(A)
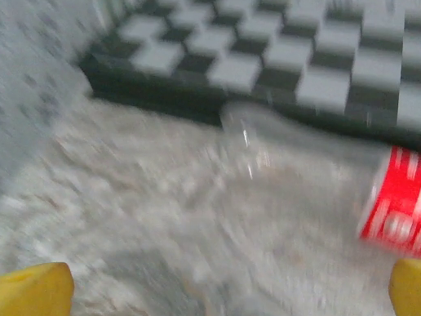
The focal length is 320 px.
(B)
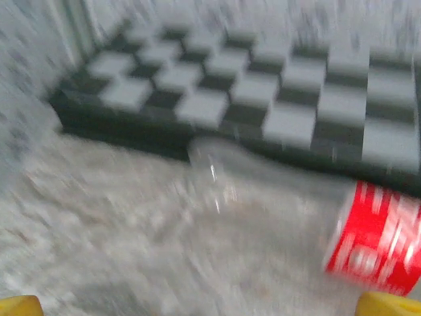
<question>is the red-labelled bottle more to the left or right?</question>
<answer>right</answer>
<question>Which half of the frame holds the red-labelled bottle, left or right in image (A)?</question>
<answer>right</answer>
